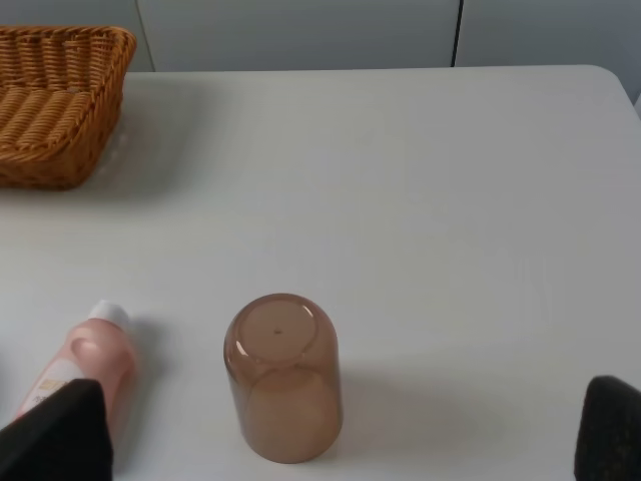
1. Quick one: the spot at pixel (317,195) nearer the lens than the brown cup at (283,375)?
No.
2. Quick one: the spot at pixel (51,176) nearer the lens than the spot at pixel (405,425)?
No.
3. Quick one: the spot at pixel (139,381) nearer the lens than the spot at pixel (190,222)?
Yes.
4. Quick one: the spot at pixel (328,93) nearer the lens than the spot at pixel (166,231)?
No.
